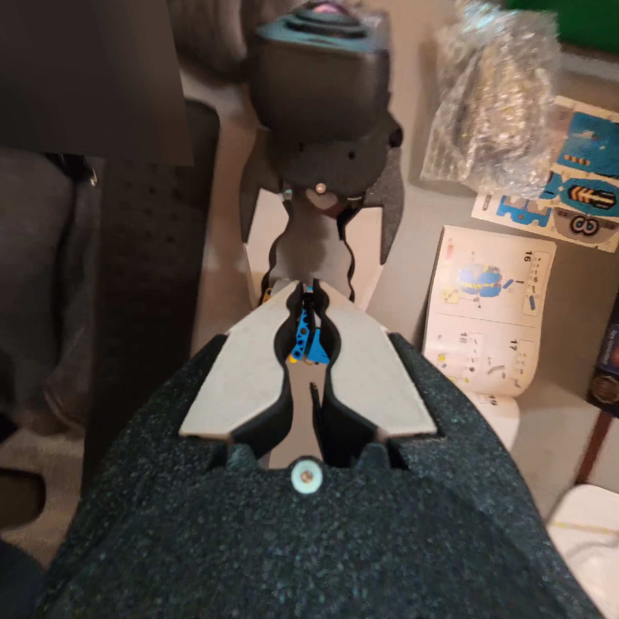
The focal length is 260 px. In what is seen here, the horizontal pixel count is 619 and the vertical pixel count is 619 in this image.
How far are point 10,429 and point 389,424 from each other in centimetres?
66.2

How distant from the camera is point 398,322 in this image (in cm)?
30.0

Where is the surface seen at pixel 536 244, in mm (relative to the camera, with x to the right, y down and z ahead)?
(249, -72, 286)

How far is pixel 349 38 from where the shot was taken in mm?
73

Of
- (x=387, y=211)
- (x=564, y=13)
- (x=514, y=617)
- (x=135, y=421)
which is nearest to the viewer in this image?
(x=514, y=617)

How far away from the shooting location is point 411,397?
71 millimetres

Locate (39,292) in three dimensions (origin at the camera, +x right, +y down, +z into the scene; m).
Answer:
(-0.261, -0.017, 0.255)

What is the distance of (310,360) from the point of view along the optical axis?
0.186 m

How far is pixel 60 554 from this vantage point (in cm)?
4.5

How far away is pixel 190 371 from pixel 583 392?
1.462 feet

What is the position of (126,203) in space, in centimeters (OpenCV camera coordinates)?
(-17.7, -10.3, 25.5)

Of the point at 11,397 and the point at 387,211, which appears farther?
the point at 11,397

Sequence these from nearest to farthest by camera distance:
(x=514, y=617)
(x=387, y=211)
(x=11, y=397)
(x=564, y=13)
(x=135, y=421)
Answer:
(x=514, y=617) → (x=135, y=421) → (x=387, y=211) → (x=564, y=13) → (x=11, y=397)

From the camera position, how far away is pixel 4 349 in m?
0.257

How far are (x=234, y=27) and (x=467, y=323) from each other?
340mm

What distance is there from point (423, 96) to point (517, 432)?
397mm

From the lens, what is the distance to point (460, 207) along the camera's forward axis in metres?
0.280

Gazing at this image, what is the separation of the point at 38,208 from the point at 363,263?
0.943 ft

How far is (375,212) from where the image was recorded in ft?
0.565

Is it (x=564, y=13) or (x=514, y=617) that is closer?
(x=514, y=617)

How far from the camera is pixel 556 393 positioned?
316 millimetres

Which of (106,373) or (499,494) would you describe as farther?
(106,373)

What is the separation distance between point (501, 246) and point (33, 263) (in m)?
0.458
